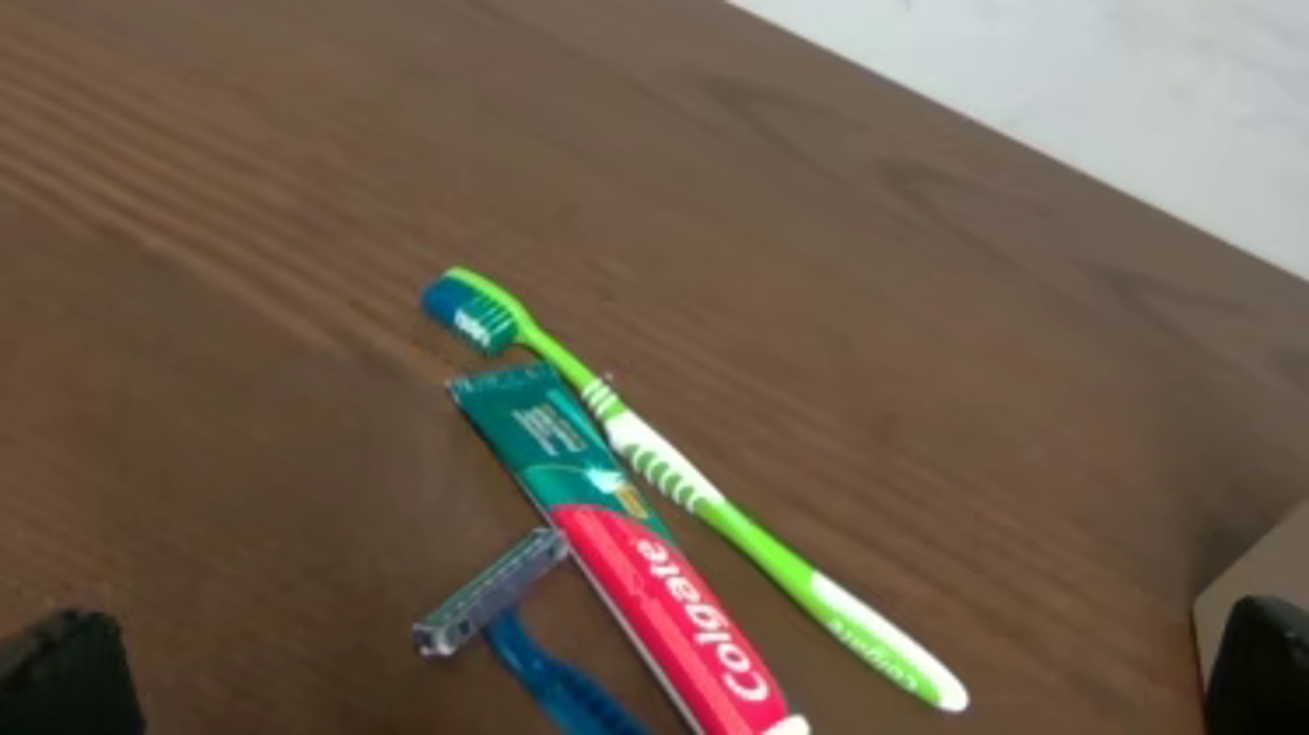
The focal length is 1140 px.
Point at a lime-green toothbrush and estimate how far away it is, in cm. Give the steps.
Position in the image: (470, 299)
Endpoints: (440, 280), (967, 702)
Size in pixels = √((967 − 440)² + (702 − 280)²) = 675 px
True size ≈ 18.6 cm
Depth = focal length × true size / size in pixels = 1140 × 18.6 / 675 = 31.4 cm
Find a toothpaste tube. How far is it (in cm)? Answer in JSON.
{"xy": [516, 400], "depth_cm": 30.8}
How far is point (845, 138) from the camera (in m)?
0.53
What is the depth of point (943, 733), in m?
0.29
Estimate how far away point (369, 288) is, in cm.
33.7
